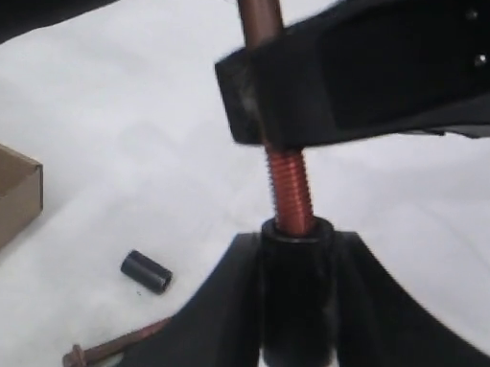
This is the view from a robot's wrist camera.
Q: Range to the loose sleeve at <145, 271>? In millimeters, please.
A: 335
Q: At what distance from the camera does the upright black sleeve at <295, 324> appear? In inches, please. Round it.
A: 4
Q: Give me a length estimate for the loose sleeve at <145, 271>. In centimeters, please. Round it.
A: 4
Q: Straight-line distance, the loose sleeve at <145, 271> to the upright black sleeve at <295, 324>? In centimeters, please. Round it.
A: 26
